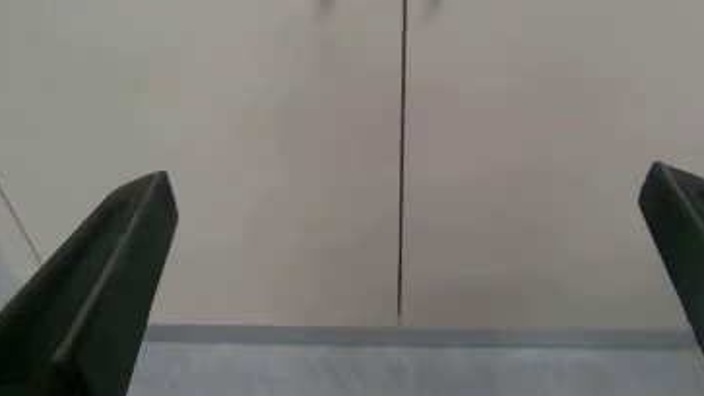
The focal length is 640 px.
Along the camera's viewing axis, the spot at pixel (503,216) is 60.1 centimeters out.
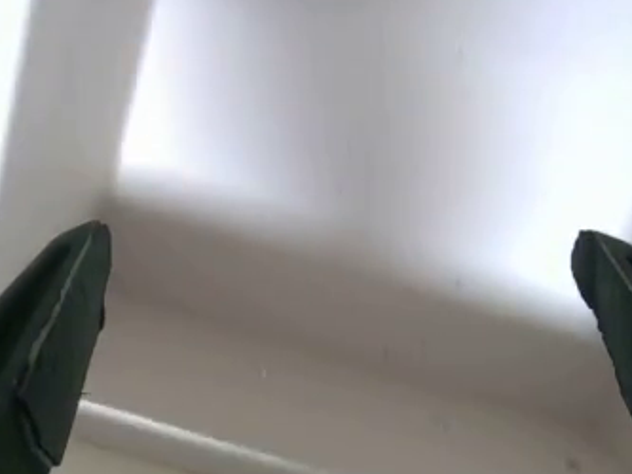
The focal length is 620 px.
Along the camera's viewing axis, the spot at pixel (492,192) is 36.4 centimeters out.
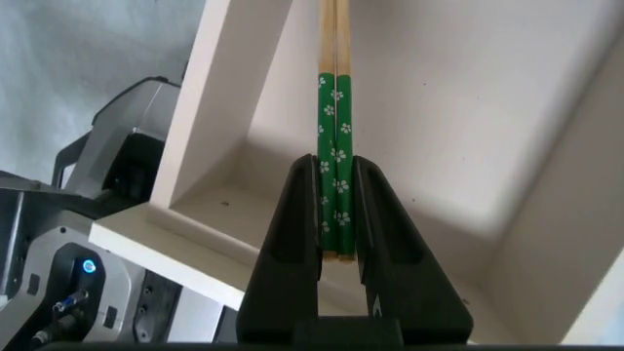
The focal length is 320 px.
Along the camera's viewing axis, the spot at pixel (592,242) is 23.1 centimeters out.
